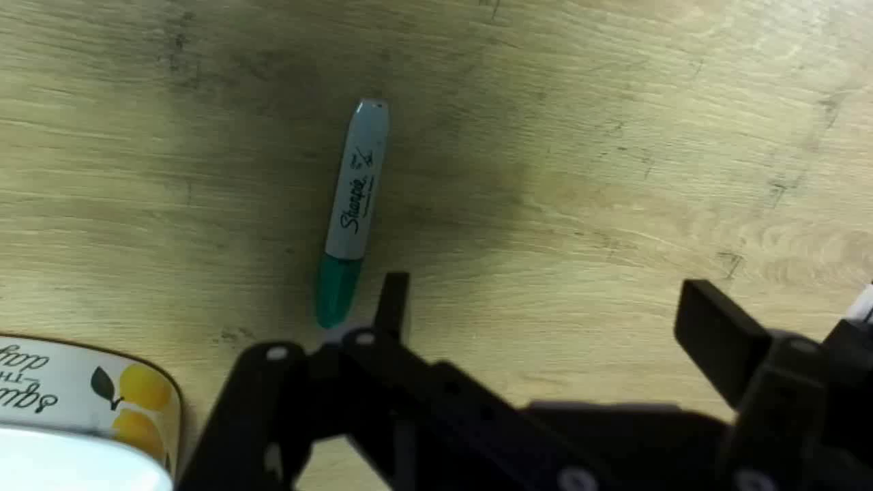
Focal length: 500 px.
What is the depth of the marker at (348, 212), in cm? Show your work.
True size ≈ 2.2 cm
Endpoints: (332, 209), (372, 217)
Size in pixels = √((372 - 332)² + (217 - 209)²) = 41 px
Depth = focal length × true size / size in pixels = 500 × 2.2 / 41 = 26.8 cm
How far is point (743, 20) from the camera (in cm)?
28.2
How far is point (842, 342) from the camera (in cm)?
47.1
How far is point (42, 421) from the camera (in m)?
0.224
